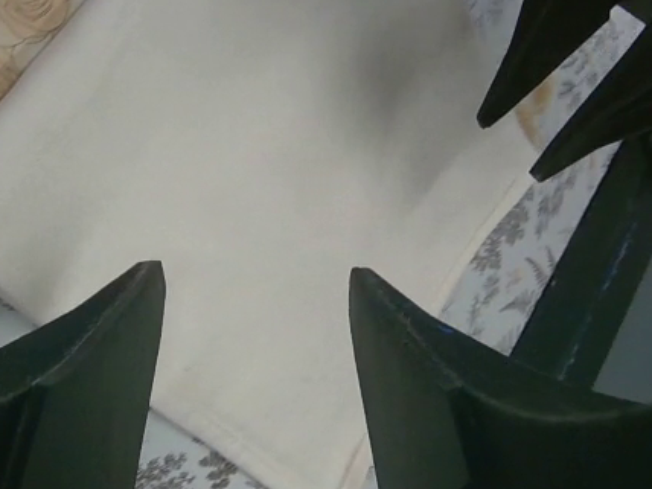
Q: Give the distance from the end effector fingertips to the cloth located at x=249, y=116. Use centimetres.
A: Estimated at 11.8 cm.
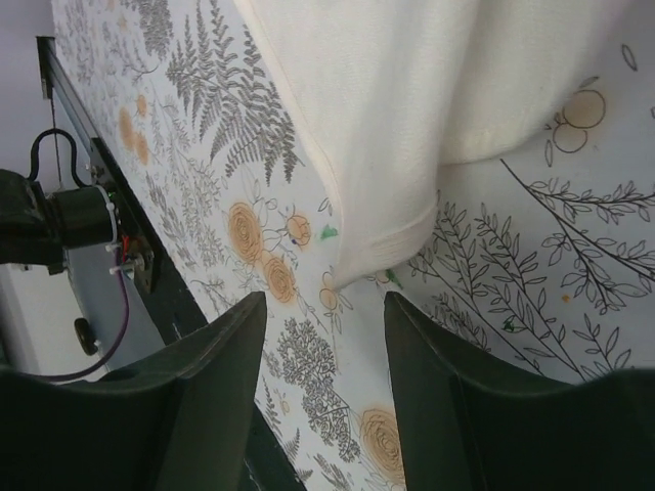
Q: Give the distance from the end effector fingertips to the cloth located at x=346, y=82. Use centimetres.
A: Estimated at 8.9 cm.
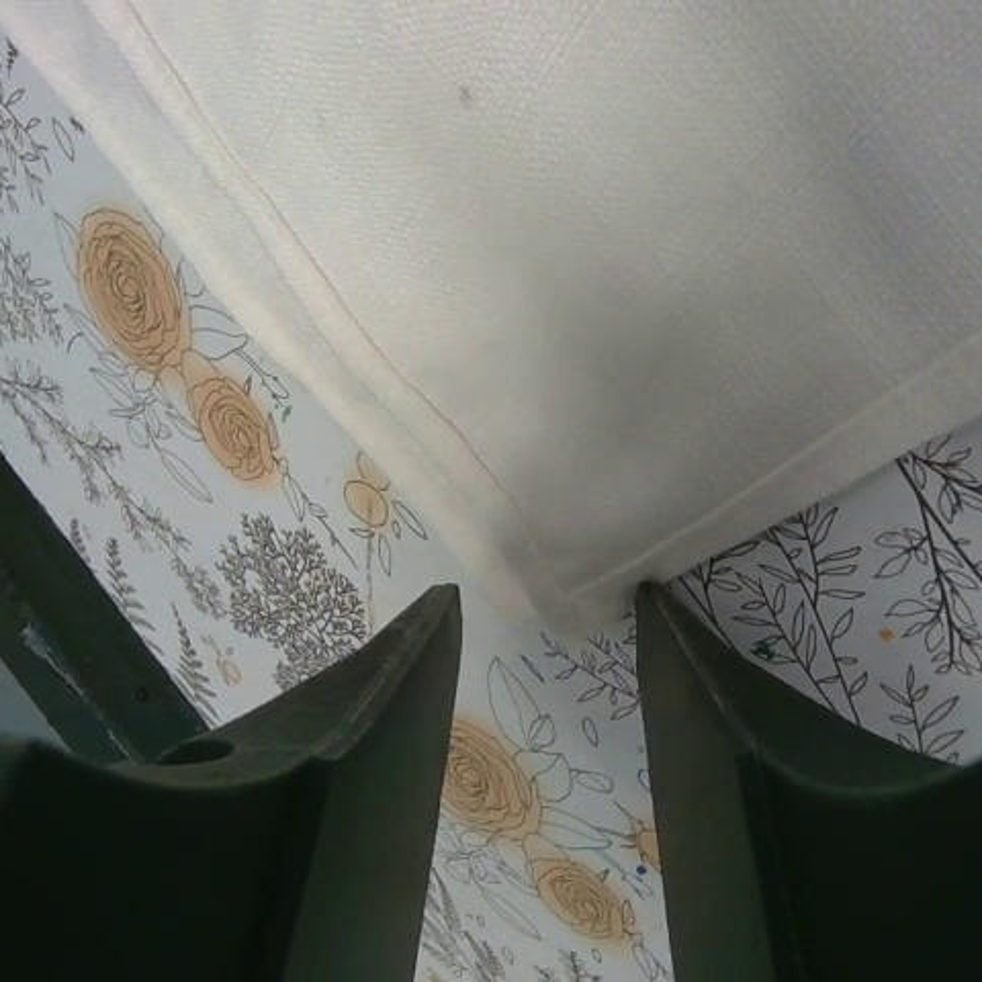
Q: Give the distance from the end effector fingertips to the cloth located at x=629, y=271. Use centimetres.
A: Estimated at 6.1 cm.
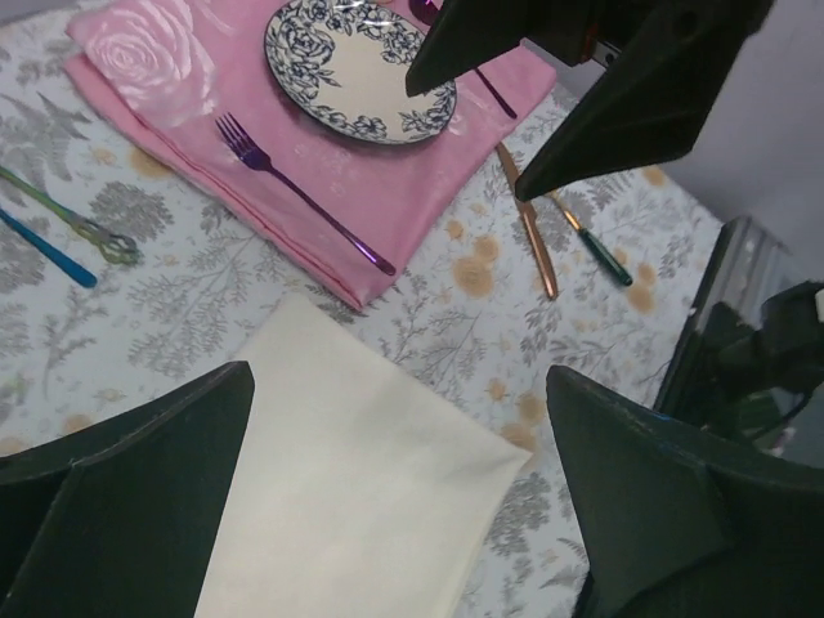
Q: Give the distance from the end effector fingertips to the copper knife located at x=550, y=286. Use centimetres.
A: Estimated at 42.7 cm.
